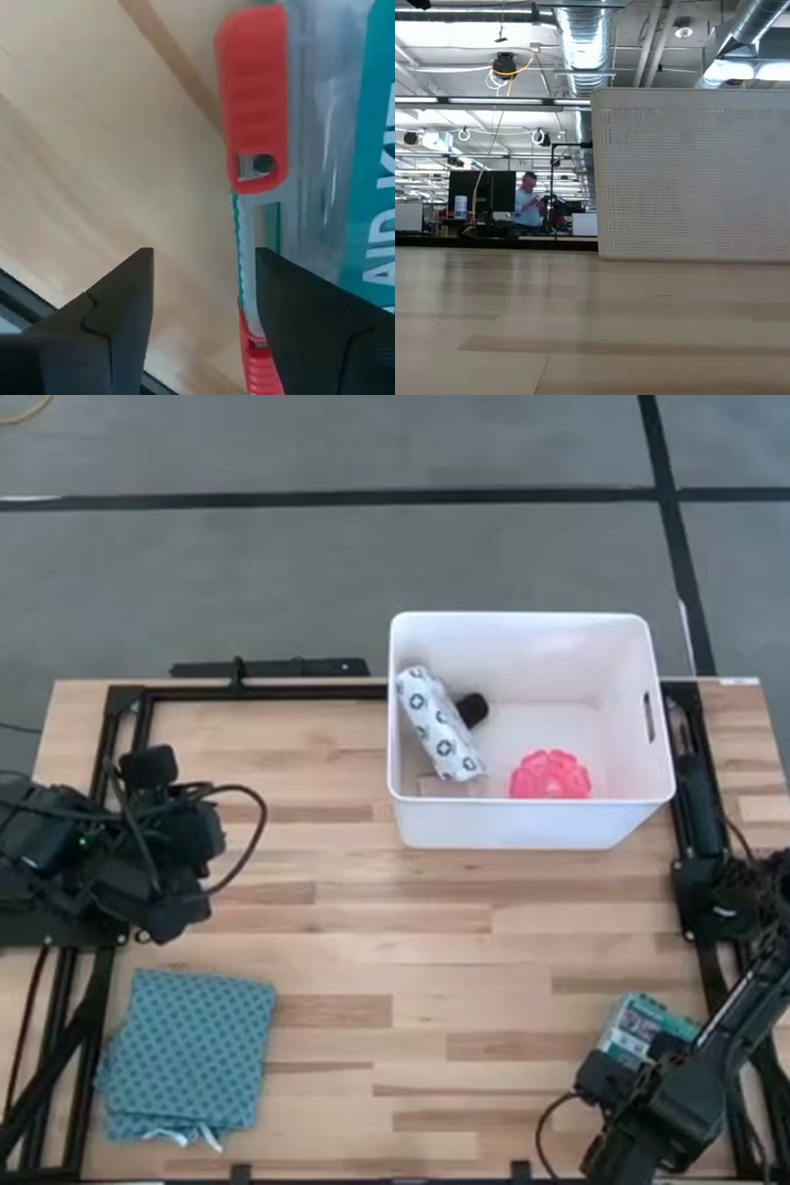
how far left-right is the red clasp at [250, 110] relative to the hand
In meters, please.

0.010m to the right.

